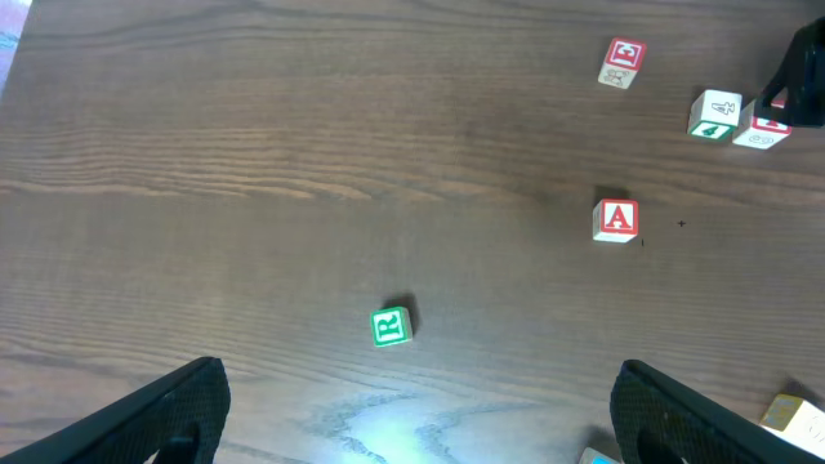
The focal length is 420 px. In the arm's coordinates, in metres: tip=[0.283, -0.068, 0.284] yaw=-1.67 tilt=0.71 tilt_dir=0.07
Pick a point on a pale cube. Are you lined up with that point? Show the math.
Pale cube: at (761, 133)
Spot straight below the gripper: (458, 348)
Gap right in the picture ≈ 0.260 m
Gap up in the picture ≈ 0.181 m
Picture right, in the arm's axes = (cos(yaw), sin(yaw)) = (cos(-1.67), sin(-1.67)) = (-0.099, -0.995)
Picture up, in the arm's axes = (-sin(yaw), cos(yaw)) = (0.995, -0.099)
Move = gap right × picture right + gap up × picture up = 0.260 × (-0.099, -0.995) + 0.181 × (0.995, -0.099) = (0.154, -0.277) m
Target = tip + move = (0.283, -0.068) + (0.154, -0.277) = (0.437, -0.345) m
Distance to move = √(0.154² + (-0.277)²) = 0.317 m
Lined up (within 0.02 m)? 0.317 ≥ 0.02, so no
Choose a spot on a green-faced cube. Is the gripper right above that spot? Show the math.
Green-faced cube: at (717, 107)
Spot straight below the gripper: (458, 348)
Gap right in the picture ≈ 0.228 m
Gap up in the picture ≈ 0.205 m
Picture right, in the arm's axes = (cos(yaw), sin(yaw)) = (cos(-1.67), sin(-1.67)) = (-0.099, -0.995)
Picture up, in the arm's axes = (-sin(yaw), cos(yaw)) = (0.995, -0.099)
Move = gap right × picture right + gap up × picture up = 0.228 × (-0.099, -0.995) + 0.205 × (0.995, -0.099) = (0.181, -0.247) m
Target = tip + move = (0.283, -0.068) + (0.181, -0.247) = (0.464, -0.315) m
Distance to move = √(0.181² + (-0.247)²) = 0.306 m
Lined up (within 0.02 m)? 0.306 ≥ 0.02, so no
